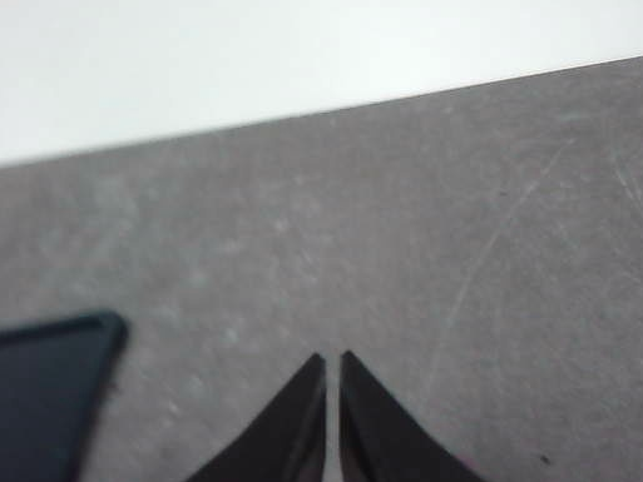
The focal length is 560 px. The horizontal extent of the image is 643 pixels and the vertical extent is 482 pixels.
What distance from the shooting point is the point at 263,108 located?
701mm

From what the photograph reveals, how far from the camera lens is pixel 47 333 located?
395 mm

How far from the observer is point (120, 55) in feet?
2.17

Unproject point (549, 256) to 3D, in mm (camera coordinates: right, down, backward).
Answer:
(155, 10, -384)

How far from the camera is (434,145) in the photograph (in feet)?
1.87

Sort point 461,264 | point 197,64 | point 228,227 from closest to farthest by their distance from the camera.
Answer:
point 461,264 < point 228,227 < point 197,64

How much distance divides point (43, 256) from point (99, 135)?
25.5 centimetres

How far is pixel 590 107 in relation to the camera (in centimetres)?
59.0

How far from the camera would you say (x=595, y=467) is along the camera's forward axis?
249 millimetres

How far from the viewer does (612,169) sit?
47.0 cm

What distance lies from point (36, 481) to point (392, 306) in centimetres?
21.9

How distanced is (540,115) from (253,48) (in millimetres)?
331

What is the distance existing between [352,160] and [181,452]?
353 mm

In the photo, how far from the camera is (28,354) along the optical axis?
0.38 metres

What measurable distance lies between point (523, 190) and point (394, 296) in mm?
167

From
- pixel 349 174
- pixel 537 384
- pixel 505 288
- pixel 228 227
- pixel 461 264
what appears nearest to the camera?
pixel 537 384

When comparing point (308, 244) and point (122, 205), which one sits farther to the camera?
point (122, 205)

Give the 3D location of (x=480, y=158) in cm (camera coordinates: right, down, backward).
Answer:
(15.0, -7.8, -53.0)

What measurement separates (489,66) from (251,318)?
0.47 m

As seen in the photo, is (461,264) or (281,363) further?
(461,264)

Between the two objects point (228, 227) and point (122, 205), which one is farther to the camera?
point (122, 205)

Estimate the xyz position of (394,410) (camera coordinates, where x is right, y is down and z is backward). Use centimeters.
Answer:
(1.2, 2.8, -9.4)

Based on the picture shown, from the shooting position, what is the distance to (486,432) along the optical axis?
27.3cm
